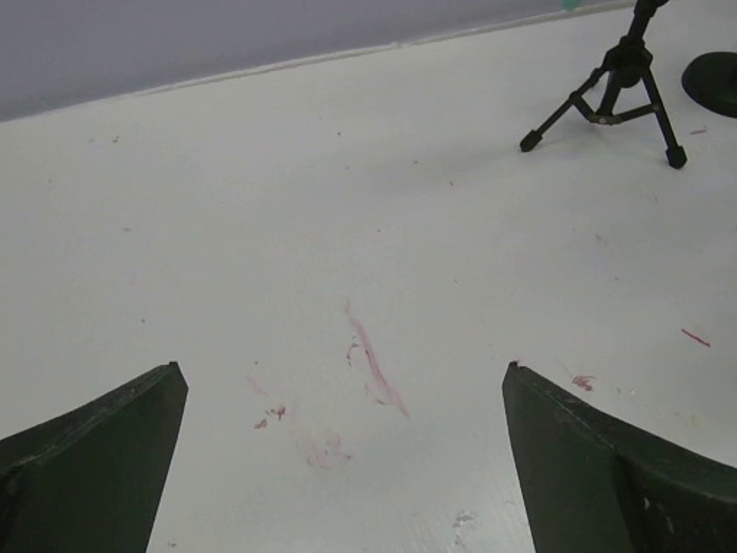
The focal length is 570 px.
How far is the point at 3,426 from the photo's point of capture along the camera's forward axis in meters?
0.40

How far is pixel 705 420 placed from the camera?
1.338ft

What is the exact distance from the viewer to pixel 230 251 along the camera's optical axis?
0.50m

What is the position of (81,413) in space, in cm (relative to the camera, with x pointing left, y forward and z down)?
(5.5, 10.6, 2.6)

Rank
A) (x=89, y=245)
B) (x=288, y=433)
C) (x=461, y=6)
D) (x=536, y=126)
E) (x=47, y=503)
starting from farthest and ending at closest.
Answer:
1. (x=461, y=6)
2. (x=536, y=126)
3. (x=89, y=245)
4. (x=288, y=433)
5. (x=47, y=503)

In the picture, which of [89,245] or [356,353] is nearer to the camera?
[356,353]

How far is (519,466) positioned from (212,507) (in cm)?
29.2

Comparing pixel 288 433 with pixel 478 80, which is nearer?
pixel 288 433

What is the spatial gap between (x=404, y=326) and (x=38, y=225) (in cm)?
35.0

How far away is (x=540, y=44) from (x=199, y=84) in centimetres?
41.5

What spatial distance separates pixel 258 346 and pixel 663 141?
0.47 m

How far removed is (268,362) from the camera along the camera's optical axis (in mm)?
435

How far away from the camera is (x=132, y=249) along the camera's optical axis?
0.50 meters

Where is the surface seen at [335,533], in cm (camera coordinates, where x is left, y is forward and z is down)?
(2.2, 35.7, 16.6)

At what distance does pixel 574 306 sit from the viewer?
469 millimetres

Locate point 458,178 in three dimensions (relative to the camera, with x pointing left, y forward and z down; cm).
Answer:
(-8.8, 56.2, -9.5)

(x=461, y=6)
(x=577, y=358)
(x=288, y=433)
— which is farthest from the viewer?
(x=461, y=6)

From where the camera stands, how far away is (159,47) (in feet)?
2.05

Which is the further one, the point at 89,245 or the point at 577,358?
the point at 89,245

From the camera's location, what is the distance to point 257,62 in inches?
26.65

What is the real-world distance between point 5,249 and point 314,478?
0.35 m

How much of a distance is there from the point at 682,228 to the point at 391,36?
408 millimetres

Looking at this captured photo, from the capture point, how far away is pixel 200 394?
41.7 centimetres
